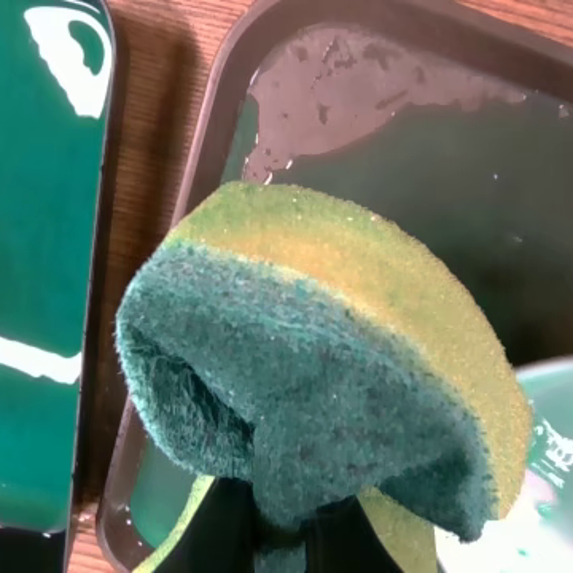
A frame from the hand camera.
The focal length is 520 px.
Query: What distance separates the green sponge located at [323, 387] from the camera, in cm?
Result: 6.8 cm
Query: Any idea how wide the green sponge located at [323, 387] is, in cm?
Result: 4.6 cm
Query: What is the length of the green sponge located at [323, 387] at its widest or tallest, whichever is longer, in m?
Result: 0.066 m
